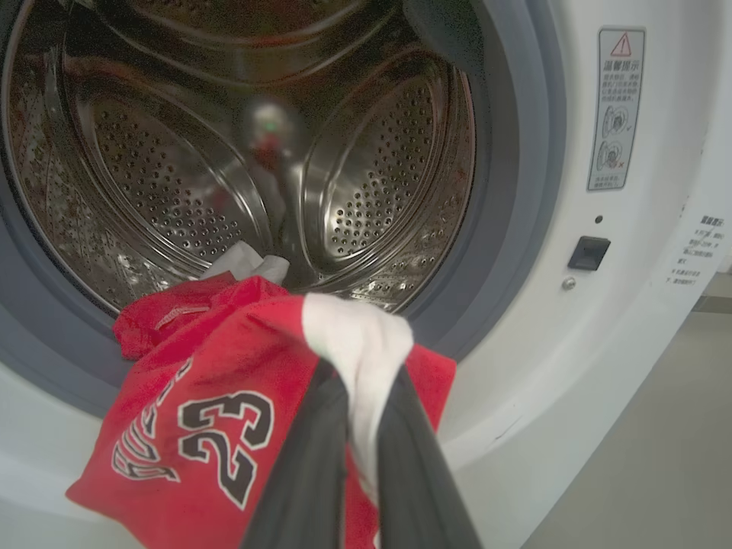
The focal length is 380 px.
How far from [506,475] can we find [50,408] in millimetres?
342

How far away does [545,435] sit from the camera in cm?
29.9

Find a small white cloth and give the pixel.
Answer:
(248, 268)

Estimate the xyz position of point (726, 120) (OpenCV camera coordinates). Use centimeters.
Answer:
(19.2, -8.2, 18.9)

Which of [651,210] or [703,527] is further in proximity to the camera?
[703,527]

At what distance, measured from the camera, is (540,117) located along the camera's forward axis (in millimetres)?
184

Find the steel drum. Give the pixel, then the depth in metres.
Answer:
(237, 152), 0.487 metres

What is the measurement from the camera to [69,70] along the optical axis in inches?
13.90

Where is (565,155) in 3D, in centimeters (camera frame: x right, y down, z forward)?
(10.9, -6.5, 20.0)

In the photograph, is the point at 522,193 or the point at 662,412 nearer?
the point at 522,193

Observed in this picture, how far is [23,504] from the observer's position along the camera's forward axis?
235 mm

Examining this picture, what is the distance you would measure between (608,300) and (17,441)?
400 millimetres

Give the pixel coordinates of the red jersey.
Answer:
(213,427)

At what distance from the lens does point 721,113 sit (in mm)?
186

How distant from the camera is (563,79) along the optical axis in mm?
178

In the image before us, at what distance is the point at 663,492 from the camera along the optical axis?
0.63 metres

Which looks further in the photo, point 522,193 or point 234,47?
point 234,47

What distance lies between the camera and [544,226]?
0.22m

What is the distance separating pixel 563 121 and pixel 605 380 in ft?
0.65

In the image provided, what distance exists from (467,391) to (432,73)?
397mm
